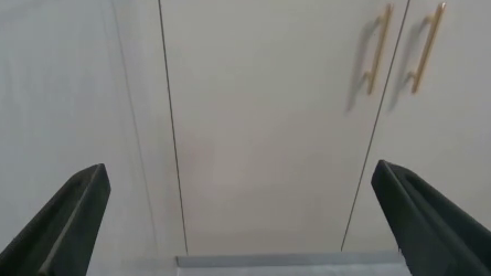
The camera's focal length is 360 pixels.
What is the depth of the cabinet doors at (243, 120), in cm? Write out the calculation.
Actual size ≈ 37.7 cm
Endpoints: (173, 120), (372, 120)
Size in the image = 372 − 173 = 199 px
Distance = focal length × actual size / size in the image = 360 × 37.7 / 199 = 68.2 cm
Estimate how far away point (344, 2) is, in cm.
55.0
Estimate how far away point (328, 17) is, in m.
0.56
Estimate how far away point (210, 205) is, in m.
0.80
